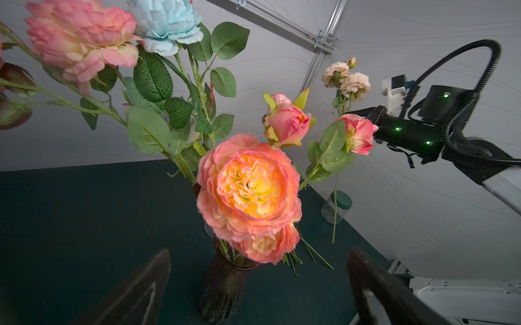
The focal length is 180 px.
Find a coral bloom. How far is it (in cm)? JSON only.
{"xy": [248, 202], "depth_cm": 12.5}
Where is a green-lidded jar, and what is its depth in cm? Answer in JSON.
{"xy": [344, 202], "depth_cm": 70.7}
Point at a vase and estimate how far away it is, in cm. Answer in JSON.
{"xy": [223, 281], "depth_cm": 32.7}
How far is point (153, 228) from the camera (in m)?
0.50
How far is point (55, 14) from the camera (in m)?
0.12
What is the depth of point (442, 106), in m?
0.33
